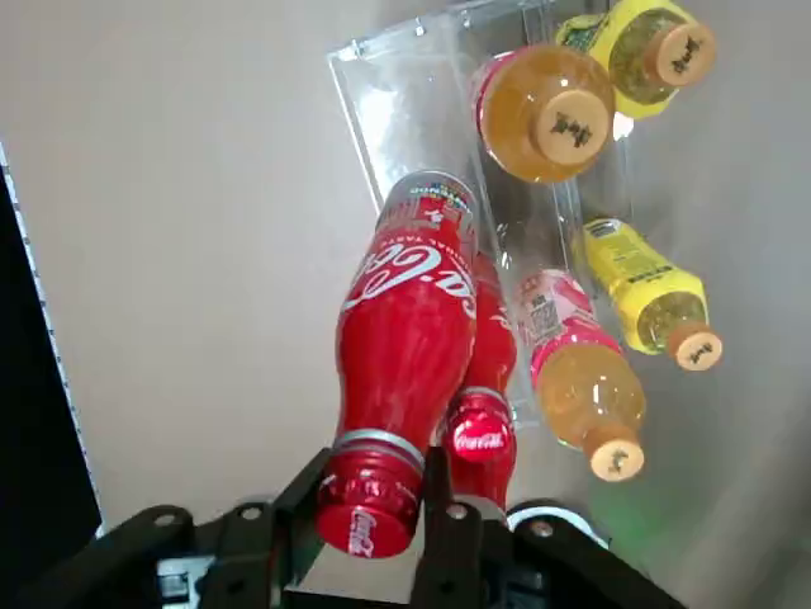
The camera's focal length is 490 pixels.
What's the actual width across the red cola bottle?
The true width of the red cola bottle is 4.4 cm.
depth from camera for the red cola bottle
The red cola bottle has a depth from the camera of 15.9 cm.
